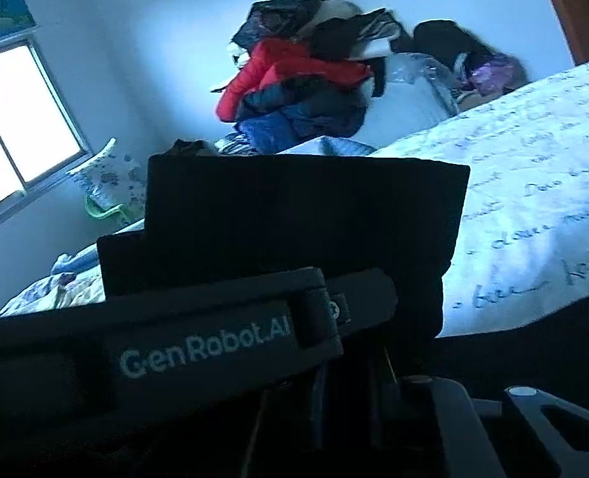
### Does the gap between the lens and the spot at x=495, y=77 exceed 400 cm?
no

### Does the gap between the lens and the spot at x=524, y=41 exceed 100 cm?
yes

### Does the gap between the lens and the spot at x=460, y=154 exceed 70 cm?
no

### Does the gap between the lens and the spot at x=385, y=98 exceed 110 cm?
yes

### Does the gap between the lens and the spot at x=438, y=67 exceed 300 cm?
no

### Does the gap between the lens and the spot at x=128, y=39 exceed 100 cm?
yes

